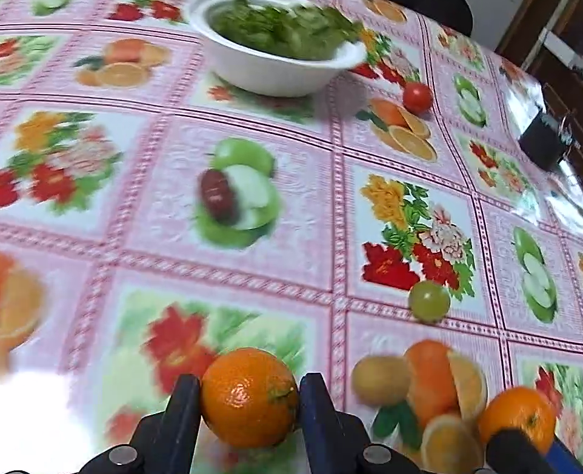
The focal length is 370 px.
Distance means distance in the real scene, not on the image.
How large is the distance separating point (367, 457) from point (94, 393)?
0.395 feet

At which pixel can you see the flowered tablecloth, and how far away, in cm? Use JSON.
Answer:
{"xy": [159, 230], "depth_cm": 19.1}

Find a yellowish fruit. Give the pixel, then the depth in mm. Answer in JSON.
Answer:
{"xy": [381, 378], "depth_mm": 155}

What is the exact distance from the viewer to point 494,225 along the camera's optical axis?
279 millimetres

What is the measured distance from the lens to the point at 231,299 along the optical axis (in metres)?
0.18

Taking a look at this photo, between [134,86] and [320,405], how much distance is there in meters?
0.26

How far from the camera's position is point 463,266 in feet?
0.80

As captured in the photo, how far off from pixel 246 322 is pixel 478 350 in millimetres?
146

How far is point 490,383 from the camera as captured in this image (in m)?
0.19

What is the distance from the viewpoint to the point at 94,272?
16.6 cm

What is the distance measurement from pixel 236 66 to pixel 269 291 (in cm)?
16.6

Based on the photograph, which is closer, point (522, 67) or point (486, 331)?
point (486, 331)

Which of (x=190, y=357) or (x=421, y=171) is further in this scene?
(x=421, y=171)

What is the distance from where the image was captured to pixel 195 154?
0.750ft

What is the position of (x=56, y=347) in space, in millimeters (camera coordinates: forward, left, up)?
(139, 105, -47)

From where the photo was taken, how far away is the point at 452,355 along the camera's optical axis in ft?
0.65

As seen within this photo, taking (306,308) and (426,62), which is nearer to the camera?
(306,308)

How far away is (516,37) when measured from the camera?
1.18m

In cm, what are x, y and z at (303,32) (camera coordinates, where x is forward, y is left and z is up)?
(26.6, -1.4, 16.3)
